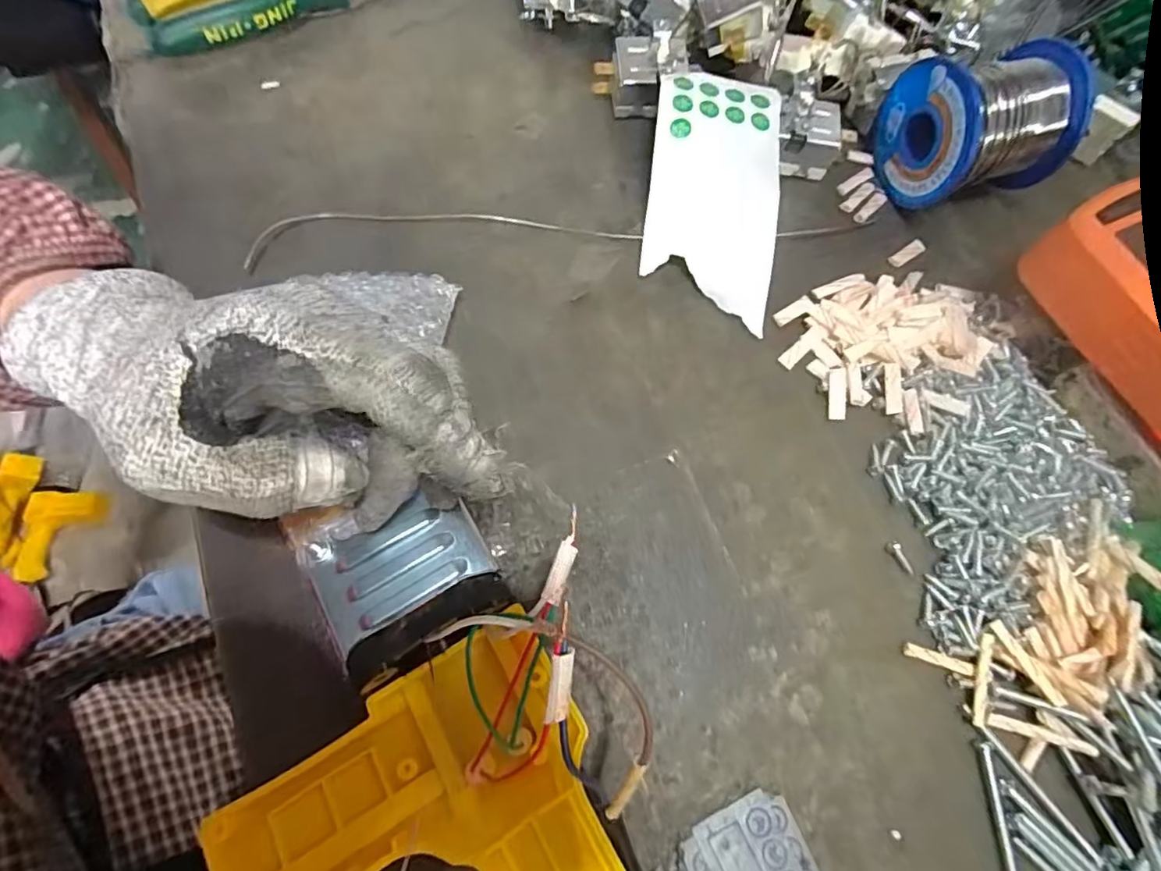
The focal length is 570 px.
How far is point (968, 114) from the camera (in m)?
0.248
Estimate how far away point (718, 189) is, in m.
0.270
